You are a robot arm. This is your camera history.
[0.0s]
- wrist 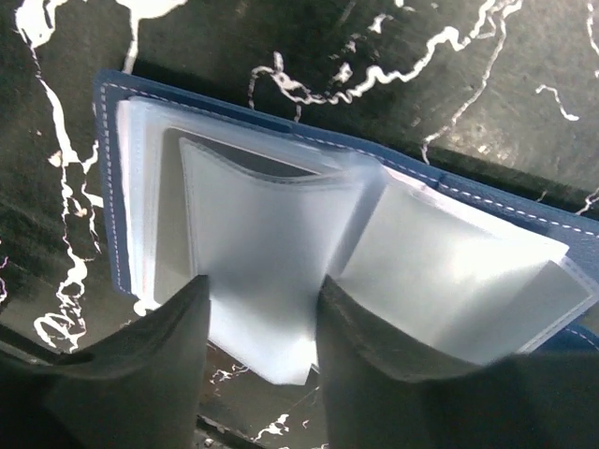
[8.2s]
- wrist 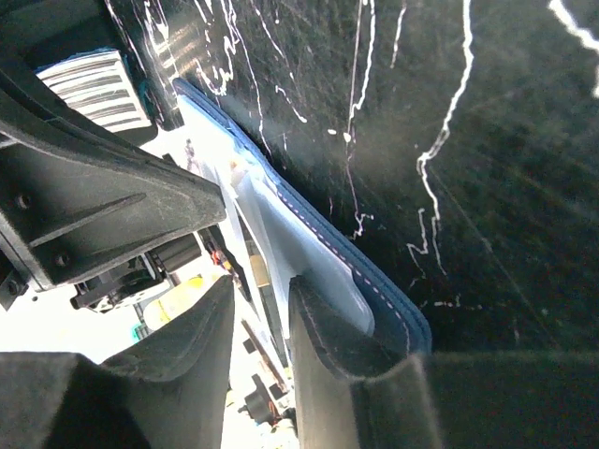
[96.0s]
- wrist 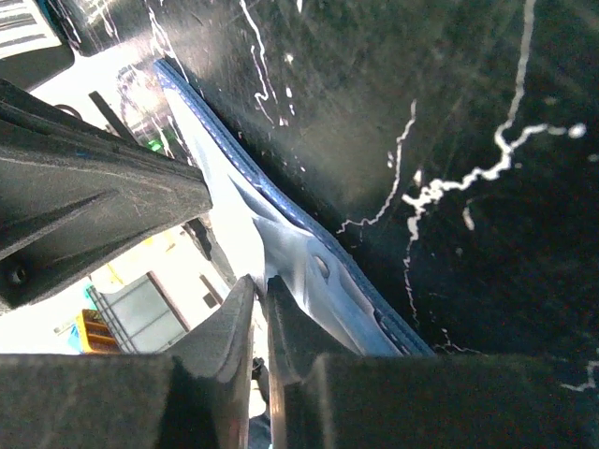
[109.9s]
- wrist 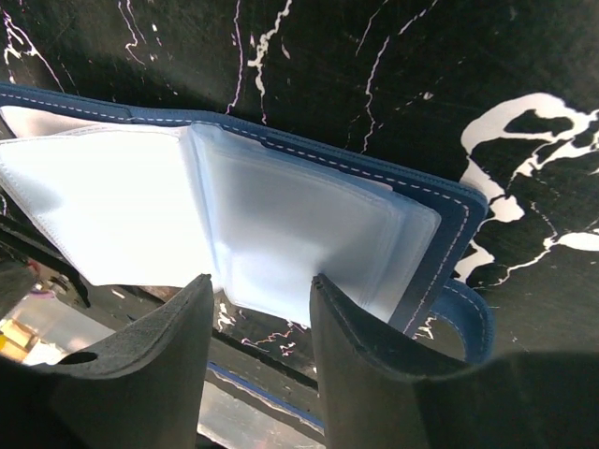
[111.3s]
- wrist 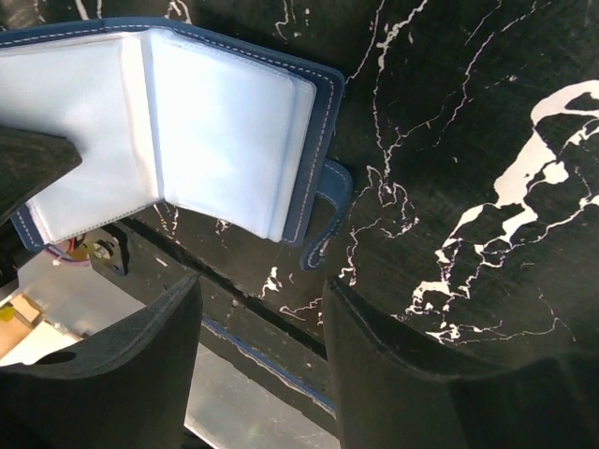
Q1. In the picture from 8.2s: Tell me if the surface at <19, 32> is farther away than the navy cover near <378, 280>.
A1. yep

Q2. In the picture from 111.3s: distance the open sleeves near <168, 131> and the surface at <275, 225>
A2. approximately 7.0 centimeters

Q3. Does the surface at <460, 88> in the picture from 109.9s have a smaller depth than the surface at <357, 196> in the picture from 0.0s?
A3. yep

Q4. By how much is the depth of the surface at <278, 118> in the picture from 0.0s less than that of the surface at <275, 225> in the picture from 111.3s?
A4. 9.4 centimeters

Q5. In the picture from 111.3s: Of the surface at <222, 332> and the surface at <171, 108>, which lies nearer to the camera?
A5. the surface at <171, 108>

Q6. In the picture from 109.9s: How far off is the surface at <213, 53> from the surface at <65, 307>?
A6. approximately 42.0 centimeters

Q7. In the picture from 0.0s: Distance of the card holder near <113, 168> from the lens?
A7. approximately 13.1 centimeters

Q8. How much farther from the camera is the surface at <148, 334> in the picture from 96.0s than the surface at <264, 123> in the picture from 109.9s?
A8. 211.0 centimeters

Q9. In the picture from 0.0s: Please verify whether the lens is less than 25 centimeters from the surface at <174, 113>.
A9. yep

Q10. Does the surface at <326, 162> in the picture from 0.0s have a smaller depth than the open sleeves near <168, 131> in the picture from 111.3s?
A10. yep

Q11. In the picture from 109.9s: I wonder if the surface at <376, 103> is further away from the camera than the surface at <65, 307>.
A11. nope

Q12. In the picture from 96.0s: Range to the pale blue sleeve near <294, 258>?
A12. approximately 11.0 centimeters

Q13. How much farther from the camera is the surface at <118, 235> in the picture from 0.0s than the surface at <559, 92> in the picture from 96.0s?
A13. 11.5 centimeters

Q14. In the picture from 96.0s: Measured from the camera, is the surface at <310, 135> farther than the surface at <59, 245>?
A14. nope

